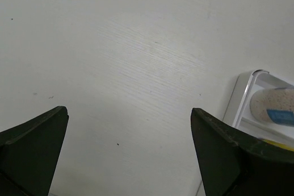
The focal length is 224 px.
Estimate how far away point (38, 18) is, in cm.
37.0
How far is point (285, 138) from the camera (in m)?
0.389
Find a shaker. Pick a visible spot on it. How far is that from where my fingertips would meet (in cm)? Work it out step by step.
Where the fingertips would meet: pixel (128, 112), depth ≈ 14.9 cm
Shaker: pixel (293, 108), depth ≈ 29.3 cm
Forward = object depth - fingertip depth = 29.3 - 14.9 = 14.4 cm
Right of the fingertips ≈ 21.5 cm
Down from the fingertips ≈ 1.2 cm
Straight-line distance = sqrt(forward^2 + right^2 + down^2) = sqrt(14.4^2 + 21.5^2 + 1.2^2) = 25.9 cm
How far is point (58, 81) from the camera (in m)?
0.365
